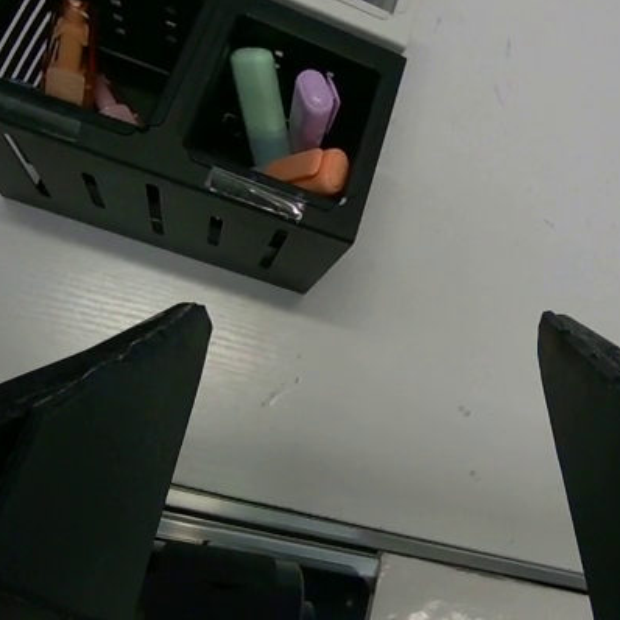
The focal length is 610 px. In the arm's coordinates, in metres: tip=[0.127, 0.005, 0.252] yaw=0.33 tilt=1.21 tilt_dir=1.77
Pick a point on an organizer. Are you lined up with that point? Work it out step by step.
Organizer: pixel (167, 183)
Going straight down, the gripper lands at: (253, 393)
Offset right in the image ≈ -0.057 m
Offset up in the image ≈ 0.079 m
Image right, in the arm's axes = (cos(yaw), sin(yaw)) = (cos(0.33), sin(0.33)) = (0.946, 0.324)
Image up, in the arm's axes = (-sin(yaw), cos(yaw)) = (-0.324, 0.946)
Move = offset right × image right + offset up × image up = -0.057 × (0.946, 0.324) + 0.079 × (-0.324, 0.946) = (-0.080, 0.056) m
Goal = tip + move = (0.127, 0.005) + (-0.080, 0.056) = (0.047, 0.061) m
Length of the move = √((-0.080)² + 0.056²) = 0.098 m
Lined up (within 0.02 m)? 0.098 ≥ 0.02, so no
